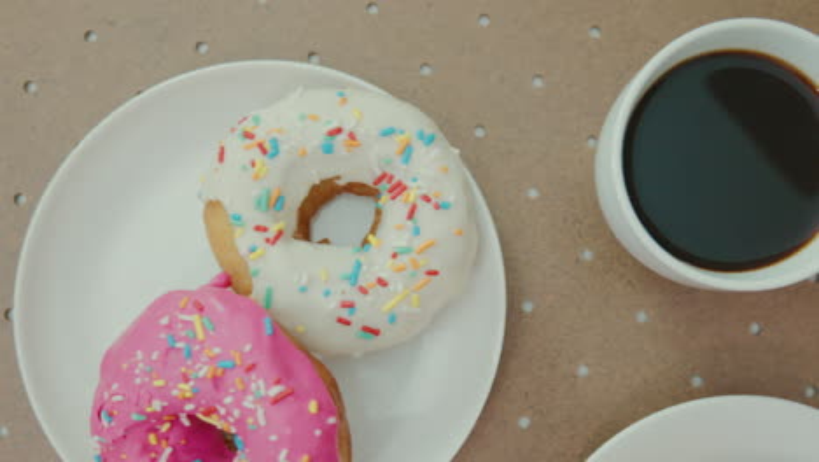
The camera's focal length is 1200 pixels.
The white glazed donut at <331, 272> width? Use a full sentence.
Side to side, the width of the white glazed donut at <331, 272> is about 8.8 cm.
How far away does the white glazed donut at <331, 272> sit from the point where this was shot? Use a full sentence.
The range from the camera to the white glazed donut at <331, 272> is 38.9 cm.
